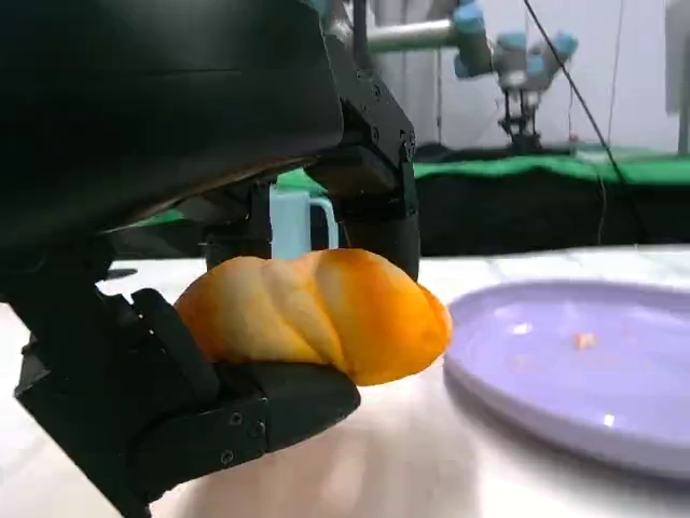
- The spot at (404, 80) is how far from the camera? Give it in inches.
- 58.8 in.
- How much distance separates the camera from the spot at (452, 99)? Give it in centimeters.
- Maybe 147.2 cm.
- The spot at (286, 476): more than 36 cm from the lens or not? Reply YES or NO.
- NO
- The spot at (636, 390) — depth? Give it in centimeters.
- Close to 21.3 cm.
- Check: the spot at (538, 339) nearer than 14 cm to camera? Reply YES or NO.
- NO
